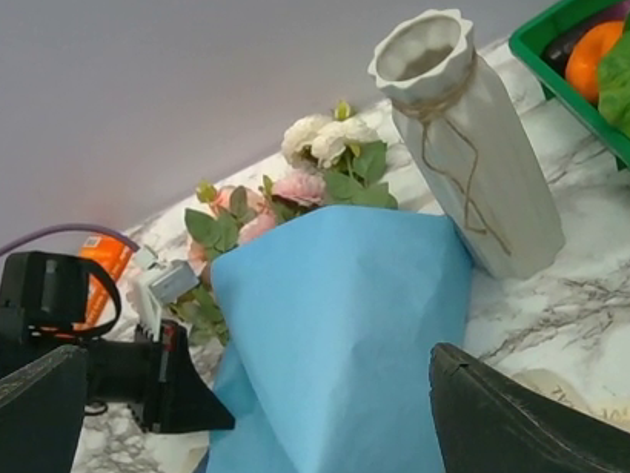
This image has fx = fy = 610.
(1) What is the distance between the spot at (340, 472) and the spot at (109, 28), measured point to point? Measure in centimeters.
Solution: 56.1 cm.
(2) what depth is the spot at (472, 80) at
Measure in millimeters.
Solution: 403 mm.
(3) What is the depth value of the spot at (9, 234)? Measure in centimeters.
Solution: 94.8 cm.
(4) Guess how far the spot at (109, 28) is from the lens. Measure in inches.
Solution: 27.6 in.
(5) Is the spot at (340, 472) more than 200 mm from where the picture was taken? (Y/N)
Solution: Y.
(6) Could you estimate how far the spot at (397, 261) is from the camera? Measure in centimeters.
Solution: 48.4 cm.
